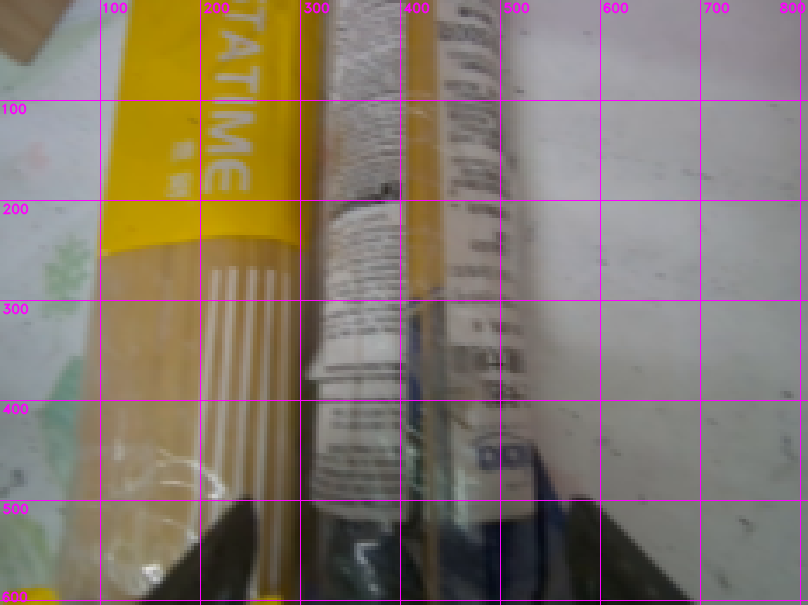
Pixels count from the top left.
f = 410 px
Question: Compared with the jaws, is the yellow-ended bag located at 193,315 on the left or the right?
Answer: left

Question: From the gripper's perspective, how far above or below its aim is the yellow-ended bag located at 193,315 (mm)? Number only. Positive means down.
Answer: -23

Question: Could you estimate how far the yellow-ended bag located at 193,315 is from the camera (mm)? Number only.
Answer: 130

